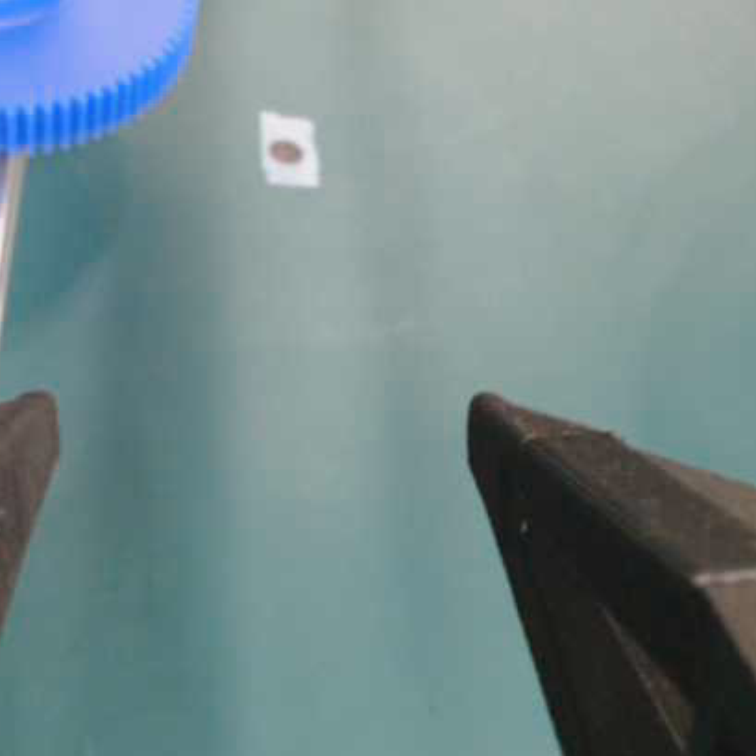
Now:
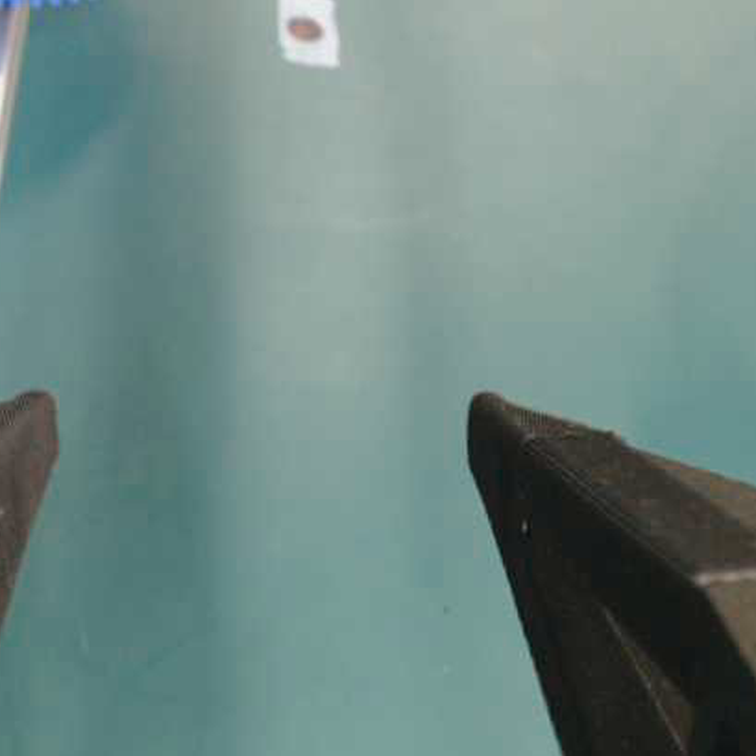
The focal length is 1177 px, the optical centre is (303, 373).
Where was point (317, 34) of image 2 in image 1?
[297, 156]
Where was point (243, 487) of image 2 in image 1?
[239, 589]
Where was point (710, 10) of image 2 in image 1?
[673, 108]
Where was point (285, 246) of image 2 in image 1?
[273, 359]
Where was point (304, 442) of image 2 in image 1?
[296, 544]
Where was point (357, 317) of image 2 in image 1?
[343, 421]
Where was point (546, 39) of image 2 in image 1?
[515, 147]
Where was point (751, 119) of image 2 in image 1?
[716, 209]
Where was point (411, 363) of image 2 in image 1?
[396, 462]
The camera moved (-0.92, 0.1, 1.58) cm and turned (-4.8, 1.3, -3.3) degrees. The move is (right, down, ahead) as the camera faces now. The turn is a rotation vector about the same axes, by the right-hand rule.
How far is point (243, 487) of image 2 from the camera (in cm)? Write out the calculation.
Same point in image 1: (239, 589)
Lens distortion: small
With the camera's turn undone = (239, 589) rotated by (4.8, -1.3, 3.3) degrees = (204, 484)
Shift in x = 204 - 243 = -39 px
Pixels from centre = 204 - 303 = -99 px
Depth = (focal length · move right - pixels from centre · move ahead) / shift = (1177 · (-0.92) - (-99) · 1.58) / (-39) = (-1082.84 - (-156.42)) / (-39) = -926.42 / (-39) = 23.8 cm
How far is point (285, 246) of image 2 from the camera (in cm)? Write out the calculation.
Same point in image 1: (273, 359)
Lens distortion: small
With the camera's turn undone = (273, 359) rotated by (4.8, -1.3, 3.3) degrees = (250, 258)
Shift in x = 250 - 285 = -35 px
Pixels from centre = 250 - 303 = -53 px
Depth = (focal length · move right - pixels from centre · move ahead) / shift = (1177 · (-0.92) - (-53) · 1.58) / (-35) = (-1082.84 - (-83.74)) / (-35) = -999.1 / (-35) = 28.5 cm
